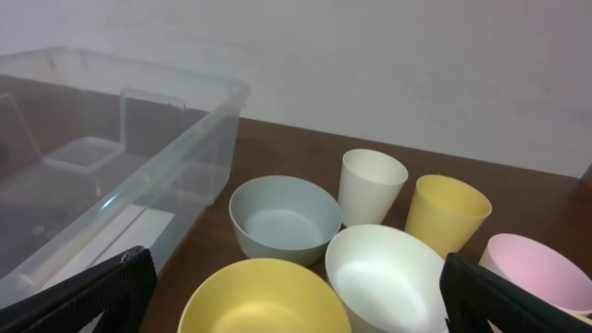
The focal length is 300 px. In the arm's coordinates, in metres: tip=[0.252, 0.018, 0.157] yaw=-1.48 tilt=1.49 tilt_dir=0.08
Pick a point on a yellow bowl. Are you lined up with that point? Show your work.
Yellow bowl: pixel (264, 296)
Spot straight below the gripper: below the picture
Offset right in the picture ≈ -0.011 m
Offset up in the picture ≈ 0.108 m
Picture right, in the arm's axes = (cos(yaw), sin(yaw)) = (cos(-1.48), sin(-1.48)) = (0.091, -0.996)
Picture up, in the arm's axes = (-sin(yaw), cos(yaw)) = (0.996, 0.091)
Move = offset right × picture right + offset up × picture up = -0.011 × (0.091, -0.996) + 0.108 × (0.996, 0.091) = (0.107, 0.021) m
New position = tip + move = (0.252, 0.018) + (0.107, 0.021) = (0.359, 0.039) m
Length of the move = √(0.107² + 0.021²) = 0.109 m
Lined up (within 0.02 m)? 0.109 ≥ 0.02, so no
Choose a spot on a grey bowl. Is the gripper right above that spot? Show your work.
Grey bowl: pixel (284, 211)
Spot straight below the gripper: below the picture
Offset right in the picture ≈ 0.004 m
Offset up in the picture ≈ 0.239 m
Picture right, in the arm's axes = (cos(yaw), sin(yaw)) = (cos(-1.48), sin(-1.48)) = (0.091, -0.996)
Picture up, in the arm's axes = (-sin(yaw), cos(yaw)) = (0.996, 0.091)
Move = offset right × picture right + offset up × picture up = 0.004 × (0.091, -0.996) + 0.239 × (0.996, 0.091) = (0.238, 0.018) m
New position = tip + move = (0.252, 0.018) + (0.238, 0.018) = (0.490, 0.036) m
Length of the move = √(0.238² + 0.018²) = 0.239 m
Lined up (within 0.02 m)? 0.239 ≥ 0.02, so no
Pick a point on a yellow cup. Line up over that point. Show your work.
Yellow cup: pixel (449, 223)
Spot straight below the gripper: below the picture
Offset right in the picture ≈ 0.165 m
Offset up in the picture ≈ 0.167 m
Picture right, in the arm's axes = (cos(yaw), sin(yaw)) = (cos(-1.48), sin(-1.48)) = (0.091, -0.996)
Picture up, in the arm's axes = (-sin(yaw), cos(yaw)) = (0.996, 0.091)
Move = offset right × picture right + offset up × picture up = 0.165 × (0.091, -0.996) + 0.167 × (0.996, 0.091) = (0.181, -0.149) m
New position = tip + move = (0.252, 0.018) + (0.181, -0.149) = (0.433, -0.131) m
Length of the move = √(0.181² + (-0.149)²) = 0.234 m
Lined up before the move (within 0.02 m)? 0.234 ≥ 0.02, so no
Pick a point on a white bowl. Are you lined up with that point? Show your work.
White bowl: pixel (385, 266)
Spot straight below the gripper: below the picture
Offset right in the picture ≈ 0.113 m
Offset up in the picture ≈ 0.161 m
Picture right, in the arm's axes = (cos(yaw), sin(yaw)) = (cos(-1.48), sin(-1.48)) = (0.091, -0.996)
Picture up, in the arm's axes = (-sin(yaw), cos(yaw)) = (0.996, 0.091)
Move = offset right × picture right + offset up × picture up = 0.113 × (0.091, -0.996) + 0.161 × (0.996, 0.091) = (0.171, -0.098) m
New position = tip + move = (0.252, 0.018) + (0.171, -0.098) = (0.423, -0.080) m
Length of the move = √(0.171² + (-0.098)²) = 0.197 m
Lined up (within 0.02 m)? 0.197 ≥ 0.02, so no
